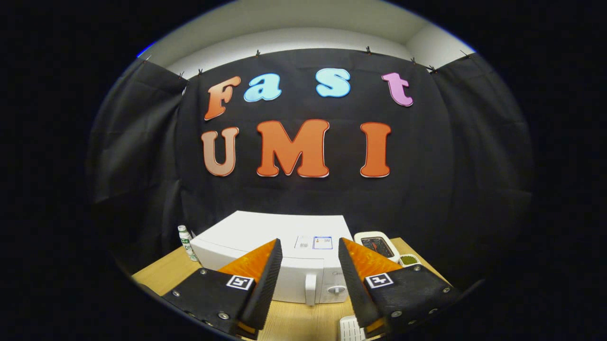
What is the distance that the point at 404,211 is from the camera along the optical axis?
68.8 cm

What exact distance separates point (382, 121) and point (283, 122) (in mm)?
493

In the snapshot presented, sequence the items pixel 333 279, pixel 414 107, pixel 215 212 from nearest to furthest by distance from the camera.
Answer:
pixel 333 279
pixel 414 107
pixel 215 212

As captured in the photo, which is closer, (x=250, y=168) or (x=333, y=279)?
(x=333, y=279)

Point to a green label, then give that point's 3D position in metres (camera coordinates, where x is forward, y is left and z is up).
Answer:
(187, 241), at (0.425, 0.488, -0.300)

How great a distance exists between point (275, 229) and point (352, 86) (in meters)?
0.825

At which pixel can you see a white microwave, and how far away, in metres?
(284, 237), 0.341 metres

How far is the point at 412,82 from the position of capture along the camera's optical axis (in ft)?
2.043

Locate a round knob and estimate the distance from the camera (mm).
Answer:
(335, 289), 236 mm

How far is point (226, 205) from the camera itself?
0.795 m

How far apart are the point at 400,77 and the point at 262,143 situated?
3.102 feet

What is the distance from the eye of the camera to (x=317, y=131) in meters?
0.691

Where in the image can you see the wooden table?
(161, 277)

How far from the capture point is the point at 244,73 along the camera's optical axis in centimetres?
71.1

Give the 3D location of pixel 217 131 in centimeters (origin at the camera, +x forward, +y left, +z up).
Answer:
(75.0, 52.3, 29.7)

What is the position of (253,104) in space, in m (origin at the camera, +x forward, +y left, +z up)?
(0.717, 0.296, 0.445)

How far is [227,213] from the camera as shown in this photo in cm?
80.2

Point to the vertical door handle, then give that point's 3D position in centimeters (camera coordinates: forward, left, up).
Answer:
(310, 289), at (21.2, -0.4, -23.6)

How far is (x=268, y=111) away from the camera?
710mm

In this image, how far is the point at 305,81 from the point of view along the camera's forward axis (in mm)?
684

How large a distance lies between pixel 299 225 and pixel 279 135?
49.7 centimetres
